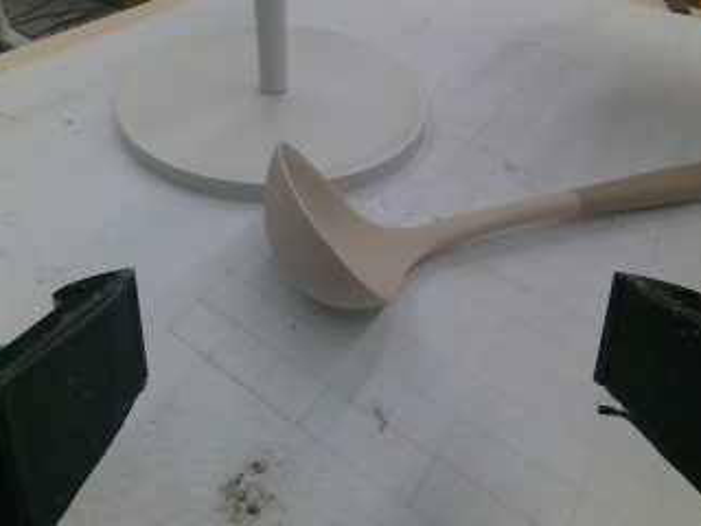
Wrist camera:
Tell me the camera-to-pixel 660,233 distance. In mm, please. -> Pixel 660,233 sits about 272 mm away.
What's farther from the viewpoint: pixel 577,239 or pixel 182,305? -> Pixel 577,239 is further.
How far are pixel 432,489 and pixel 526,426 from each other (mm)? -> That's roughly 47 mm.
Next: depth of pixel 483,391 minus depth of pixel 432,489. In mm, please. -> Depth difference is 28 mm.
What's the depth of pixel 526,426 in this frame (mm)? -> Depth: 187 mm.
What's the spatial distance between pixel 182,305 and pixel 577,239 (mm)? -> 206 mm
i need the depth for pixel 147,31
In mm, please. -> Around 393 mm.
